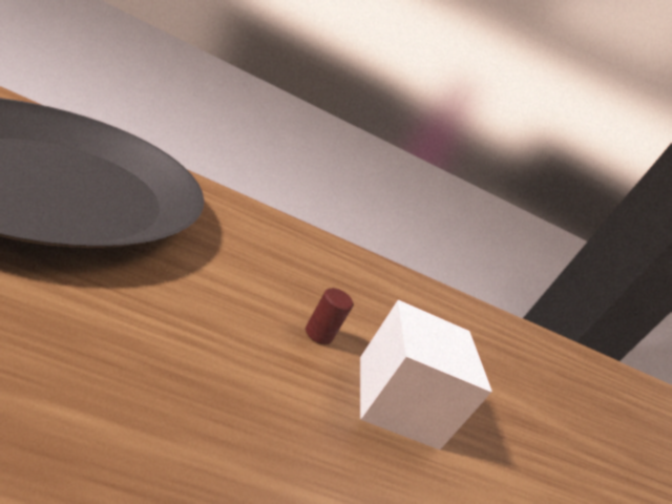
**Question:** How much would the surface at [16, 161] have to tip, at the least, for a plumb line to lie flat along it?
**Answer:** around 90°

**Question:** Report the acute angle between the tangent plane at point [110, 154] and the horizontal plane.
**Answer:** around 30°

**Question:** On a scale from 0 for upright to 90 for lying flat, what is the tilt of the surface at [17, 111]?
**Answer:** around 51°

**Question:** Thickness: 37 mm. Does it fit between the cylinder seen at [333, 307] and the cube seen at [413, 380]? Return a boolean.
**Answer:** false

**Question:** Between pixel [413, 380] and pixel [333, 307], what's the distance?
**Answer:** around 67 mm

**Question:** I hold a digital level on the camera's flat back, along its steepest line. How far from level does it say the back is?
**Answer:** around 65°

